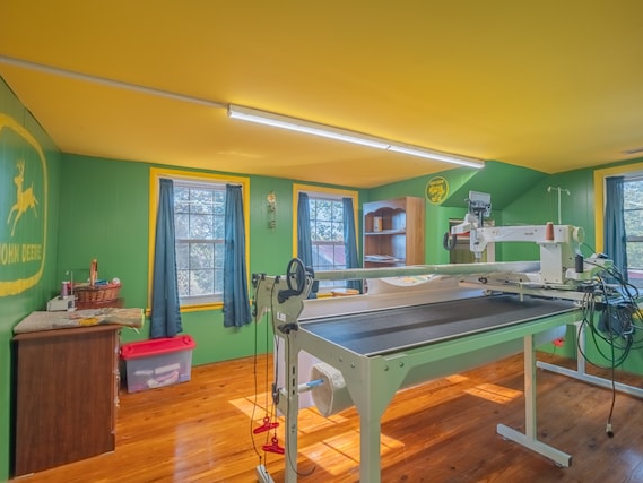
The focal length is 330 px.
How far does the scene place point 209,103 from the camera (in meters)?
2.14

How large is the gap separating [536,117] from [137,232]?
12.7 ft

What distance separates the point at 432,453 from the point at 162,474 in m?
1.76

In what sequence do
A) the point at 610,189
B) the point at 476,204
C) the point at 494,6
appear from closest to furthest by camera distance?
the point at 494,6, the point at 476,204, the point at 610,189

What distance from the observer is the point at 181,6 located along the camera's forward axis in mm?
1297

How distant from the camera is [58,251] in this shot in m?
3.25

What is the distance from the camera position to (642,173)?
359 centimetres

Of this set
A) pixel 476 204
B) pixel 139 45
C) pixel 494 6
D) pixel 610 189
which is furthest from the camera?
pixel 610 189

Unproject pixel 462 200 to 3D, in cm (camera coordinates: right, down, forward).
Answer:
(185, -53, 435)

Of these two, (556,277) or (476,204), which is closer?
(556,277)

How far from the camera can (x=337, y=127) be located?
263 centimetres

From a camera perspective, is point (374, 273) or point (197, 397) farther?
point (197, 397)

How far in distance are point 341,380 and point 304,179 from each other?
11.1 ft

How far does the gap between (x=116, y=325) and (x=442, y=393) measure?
2859 mm

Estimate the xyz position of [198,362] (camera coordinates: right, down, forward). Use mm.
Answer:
(-1430, 1404, 3892)

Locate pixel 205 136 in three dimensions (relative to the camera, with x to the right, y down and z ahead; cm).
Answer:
(-97, -88, 280)

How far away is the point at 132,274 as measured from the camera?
362 centimetres

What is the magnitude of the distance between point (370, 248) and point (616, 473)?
3.42m

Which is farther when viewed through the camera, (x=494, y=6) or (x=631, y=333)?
(x=631, y=333)

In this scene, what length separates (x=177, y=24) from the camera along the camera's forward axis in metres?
1.40

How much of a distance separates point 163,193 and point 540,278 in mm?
3718

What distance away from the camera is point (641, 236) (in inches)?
142

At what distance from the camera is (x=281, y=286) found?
167 centimetres
